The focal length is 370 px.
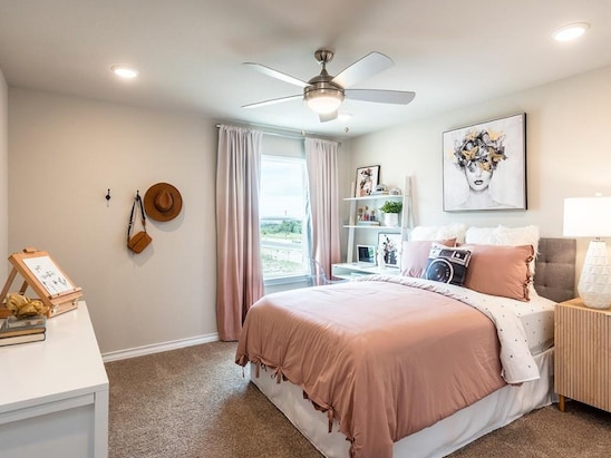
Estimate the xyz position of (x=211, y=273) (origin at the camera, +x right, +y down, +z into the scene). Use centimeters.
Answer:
(-103, 49, 406)

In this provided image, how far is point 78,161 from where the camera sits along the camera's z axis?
3.39m

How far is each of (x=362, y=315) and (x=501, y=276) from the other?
1.24 meters

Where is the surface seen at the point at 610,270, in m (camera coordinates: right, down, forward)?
(2.00, 0.27, 2.32)

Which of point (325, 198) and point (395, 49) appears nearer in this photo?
point (395, 49)

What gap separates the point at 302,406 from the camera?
2.27m

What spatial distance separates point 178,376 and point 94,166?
80.7 inches

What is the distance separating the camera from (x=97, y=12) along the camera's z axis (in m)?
2.00

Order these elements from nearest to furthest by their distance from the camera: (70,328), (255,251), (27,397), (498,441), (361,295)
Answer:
(27,397)
(70,328)
(498,441)
(361,295)
(255,251)

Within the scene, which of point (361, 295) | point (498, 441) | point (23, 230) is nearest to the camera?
point (498, 441)

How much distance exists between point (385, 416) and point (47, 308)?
174 cm

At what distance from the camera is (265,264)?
4.51m

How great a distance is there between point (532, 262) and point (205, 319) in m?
3.21

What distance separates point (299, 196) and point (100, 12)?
300cm

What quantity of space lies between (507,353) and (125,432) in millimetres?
2393

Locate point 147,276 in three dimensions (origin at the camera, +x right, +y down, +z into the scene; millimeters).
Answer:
(-1566, 477, 3707)

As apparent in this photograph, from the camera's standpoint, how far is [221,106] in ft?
11.9

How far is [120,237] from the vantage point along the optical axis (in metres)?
3.58

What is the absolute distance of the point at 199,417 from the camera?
250cm

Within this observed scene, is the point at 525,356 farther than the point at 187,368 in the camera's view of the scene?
No

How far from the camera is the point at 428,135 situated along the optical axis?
3.95 metres

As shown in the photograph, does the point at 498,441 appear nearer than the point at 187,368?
Yes

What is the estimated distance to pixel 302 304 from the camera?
8.37 feet
